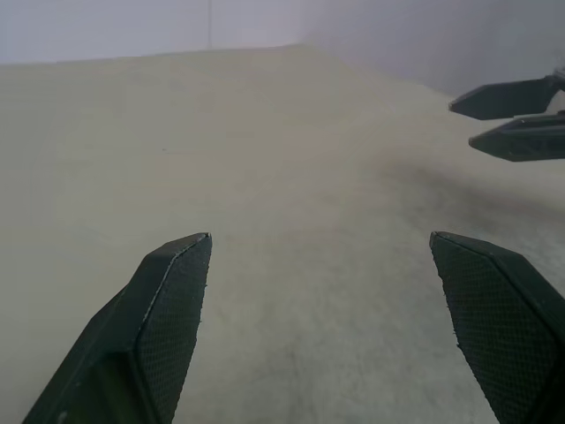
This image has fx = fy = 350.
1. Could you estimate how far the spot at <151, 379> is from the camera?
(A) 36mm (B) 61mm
(B)
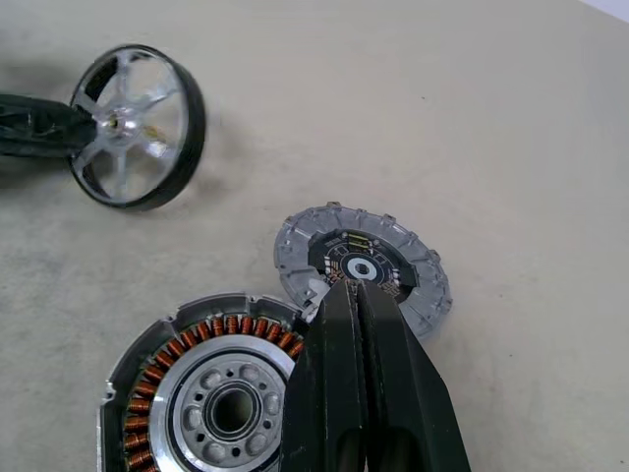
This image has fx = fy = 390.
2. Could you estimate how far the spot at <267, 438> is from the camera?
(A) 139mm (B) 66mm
(A)
